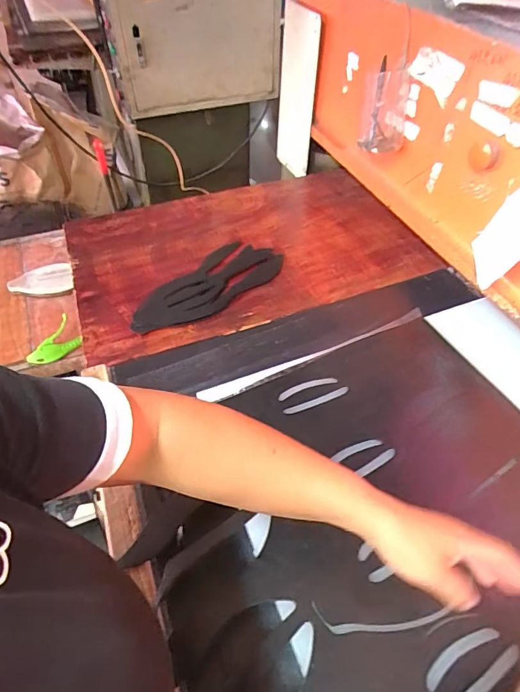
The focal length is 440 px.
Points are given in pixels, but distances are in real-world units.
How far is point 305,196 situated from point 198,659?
2.810 ft

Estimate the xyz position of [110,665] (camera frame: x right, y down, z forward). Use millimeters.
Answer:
(-76, 162, 224)

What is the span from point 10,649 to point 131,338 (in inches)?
20.64

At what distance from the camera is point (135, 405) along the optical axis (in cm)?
34.1

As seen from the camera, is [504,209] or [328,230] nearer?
[504,209]

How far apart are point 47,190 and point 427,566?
2.511 m

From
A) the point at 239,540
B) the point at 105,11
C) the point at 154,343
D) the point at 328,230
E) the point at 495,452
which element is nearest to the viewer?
the point at 239,540

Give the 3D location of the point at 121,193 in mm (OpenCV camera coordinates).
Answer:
(-844, -930, 2689)

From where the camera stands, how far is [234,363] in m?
0.626

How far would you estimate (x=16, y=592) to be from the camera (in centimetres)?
20.6

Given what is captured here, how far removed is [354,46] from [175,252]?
1.656 feet

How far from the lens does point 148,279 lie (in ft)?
2.550

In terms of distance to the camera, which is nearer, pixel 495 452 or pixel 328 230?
pixel 495 452

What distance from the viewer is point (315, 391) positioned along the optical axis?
573 millimetres

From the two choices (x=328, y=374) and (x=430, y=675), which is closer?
(x=430, y=675)

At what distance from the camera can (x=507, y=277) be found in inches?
22.42

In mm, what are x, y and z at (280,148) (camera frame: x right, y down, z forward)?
(54, -509, 1138)

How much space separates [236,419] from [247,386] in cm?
21.2

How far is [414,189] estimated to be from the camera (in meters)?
0.736

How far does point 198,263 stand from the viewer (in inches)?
31.37

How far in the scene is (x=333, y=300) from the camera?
745 mm

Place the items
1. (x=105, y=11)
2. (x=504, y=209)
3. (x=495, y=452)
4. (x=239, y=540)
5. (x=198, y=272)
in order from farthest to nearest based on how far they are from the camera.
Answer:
(x=105, y=11)
(x=198, y=272)
(x=504, y=209)
(x=495, y=452)
(x=239, y=540)

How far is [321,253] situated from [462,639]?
614 mm
